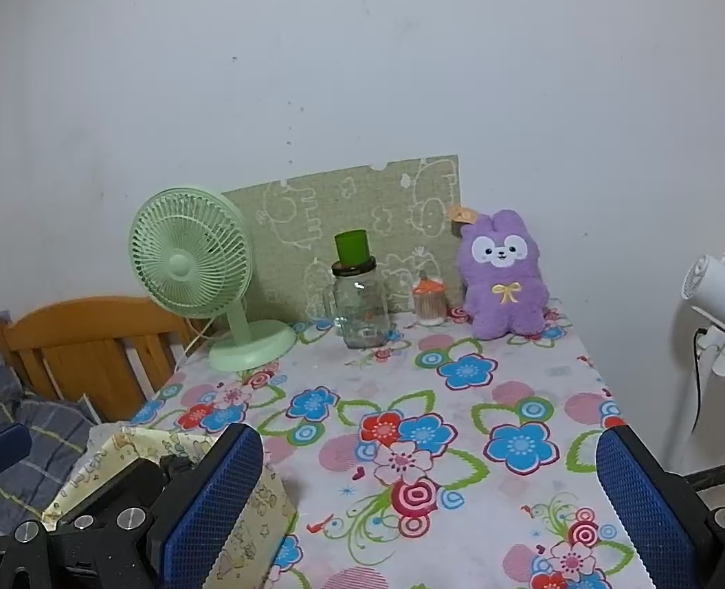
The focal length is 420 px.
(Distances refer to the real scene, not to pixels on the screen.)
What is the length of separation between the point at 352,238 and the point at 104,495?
22.62 inches

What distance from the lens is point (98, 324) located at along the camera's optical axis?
3.078 feet

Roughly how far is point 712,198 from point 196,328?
3.695ft

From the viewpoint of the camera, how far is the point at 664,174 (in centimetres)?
63.3

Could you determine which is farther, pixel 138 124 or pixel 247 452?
pixel 138 124

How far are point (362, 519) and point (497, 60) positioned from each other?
715mm

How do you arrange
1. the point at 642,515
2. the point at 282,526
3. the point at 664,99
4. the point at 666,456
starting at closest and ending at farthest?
1. the point at 642,515
2. the point at 282,526
3. the point at 664,99
4. the point at 666,456

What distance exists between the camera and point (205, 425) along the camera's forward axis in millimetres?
571

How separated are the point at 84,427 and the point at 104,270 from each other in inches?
16.67

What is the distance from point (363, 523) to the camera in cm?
36.0

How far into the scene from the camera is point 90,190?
2.788 ft

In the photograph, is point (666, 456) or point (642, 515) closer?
point (642, 515)

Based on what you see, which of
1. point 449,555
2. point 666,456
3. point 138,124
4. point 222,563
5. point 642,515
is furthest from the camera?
point 666,456

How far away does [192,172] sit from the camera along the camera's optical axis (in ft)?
2.618

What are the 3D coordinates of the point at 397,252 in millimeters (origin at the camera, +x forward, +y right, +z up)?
(790, 65, 78)

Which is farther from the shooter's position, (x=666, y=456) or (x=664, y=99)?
(x=666, y=456)

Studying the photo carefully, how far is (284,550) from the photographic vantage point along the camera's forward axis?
34.2cm

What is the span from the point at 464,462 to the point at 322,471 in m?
0.157

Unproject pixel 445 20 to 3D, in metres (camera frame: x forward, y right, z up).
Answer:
(0.620, 0.126, 0.481)

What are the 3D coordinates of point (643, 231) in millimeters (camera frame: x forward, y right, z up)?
(679, 534, 129)

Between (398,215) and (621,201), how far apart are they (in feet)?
1.394

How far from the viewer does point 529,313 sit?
0.626m

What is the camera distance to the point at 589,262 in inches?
28.48
